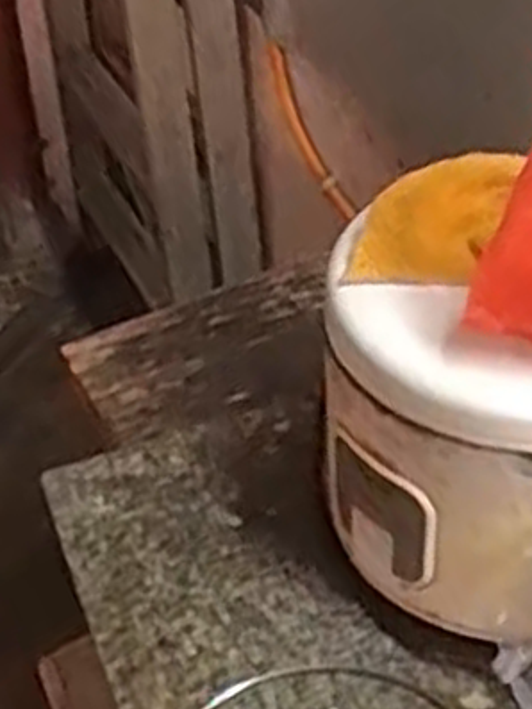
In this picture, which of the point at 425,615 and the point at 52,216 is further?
the point at 52,216

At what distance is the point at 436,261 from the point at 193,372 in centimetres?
52.8

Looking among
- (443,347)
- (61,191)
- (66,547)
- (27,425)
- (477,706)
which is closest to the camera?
(443,347)

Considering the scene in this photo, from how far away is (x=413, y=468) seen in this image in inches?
27.63

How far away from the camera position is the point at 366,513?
2.513 feet

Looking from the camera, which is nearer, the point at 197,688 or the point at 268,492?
the point at 197,688

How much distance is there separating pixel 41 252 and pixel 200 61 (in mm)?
773

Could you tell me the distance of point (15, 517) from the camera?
6.397 feet

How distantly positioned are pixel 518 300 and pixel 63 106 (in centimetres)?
172.2

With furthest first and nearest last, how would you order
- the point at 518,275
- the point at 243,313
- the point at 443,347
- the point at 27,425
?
1. the point at 27,425
2. the point at 243,313
3. the point at 443,347
4. the point at 518,275

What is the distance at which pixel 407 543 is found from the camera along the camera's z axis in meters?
0.73

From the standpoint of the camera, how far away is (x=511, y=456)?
671 millimetres

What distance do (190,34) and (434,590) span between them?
119.3 centimetres

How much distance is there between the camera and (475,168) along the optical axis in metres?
0.70

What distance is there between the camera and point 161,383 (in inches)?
47.44

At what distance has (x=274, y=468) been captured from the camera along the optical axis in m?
0.94

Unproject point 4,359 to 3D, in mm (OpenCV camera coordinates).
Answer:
(-450, 7, 2150)

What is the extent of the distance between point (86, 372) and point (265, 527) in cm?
39.5

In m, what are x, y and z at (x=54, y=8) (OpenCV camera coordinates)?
(-0.374, -0.613, 2.129)

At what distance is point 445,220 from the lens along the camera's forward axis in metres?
0.71

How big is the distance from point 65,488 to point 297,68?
0.96 m

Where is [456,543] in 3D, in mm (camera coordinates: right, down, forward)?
(112, 111, 714)

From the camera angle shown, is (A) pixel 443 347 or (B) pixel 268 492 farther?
(B) pixel 268 492
